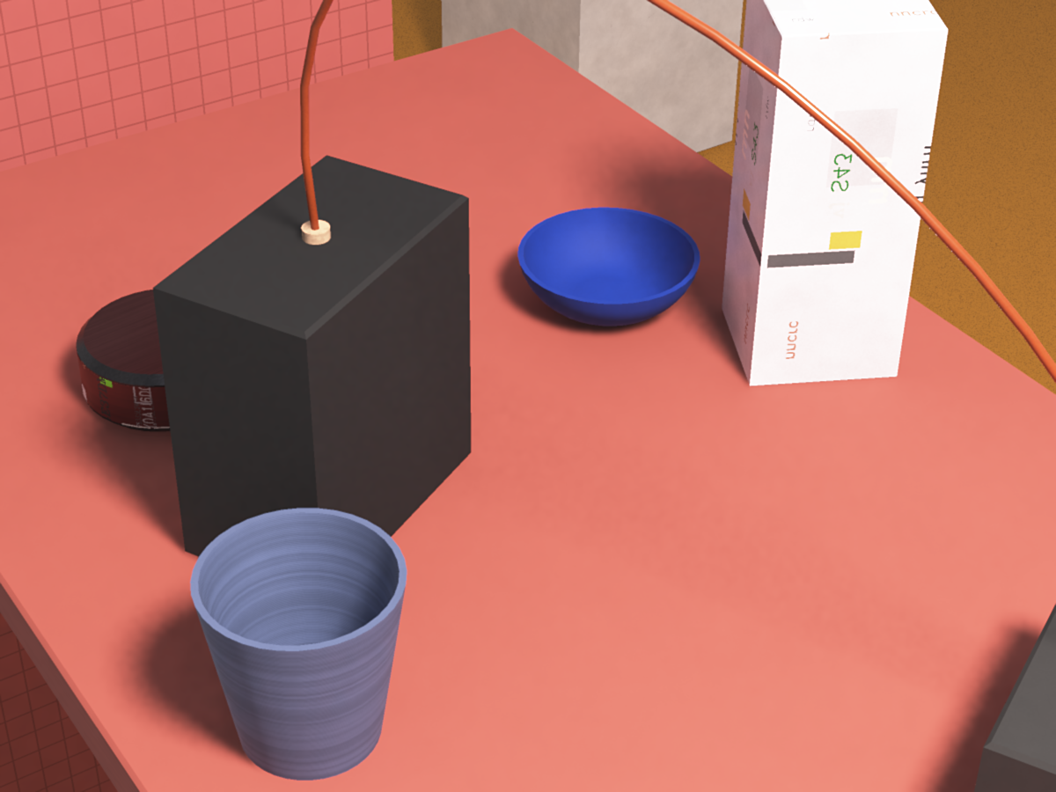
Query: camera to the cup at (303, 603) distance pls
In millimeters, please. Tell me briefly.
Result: Along the camera's viewing axis, the cup at (303, 603) is 814mm out.
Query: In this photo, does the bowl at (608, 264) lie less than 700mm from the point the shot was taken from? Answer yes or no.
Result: No
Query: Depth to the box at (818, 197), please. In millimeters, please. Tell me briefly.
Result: In camera coordinates, the box at (818, 197) has a depth of 947mm.
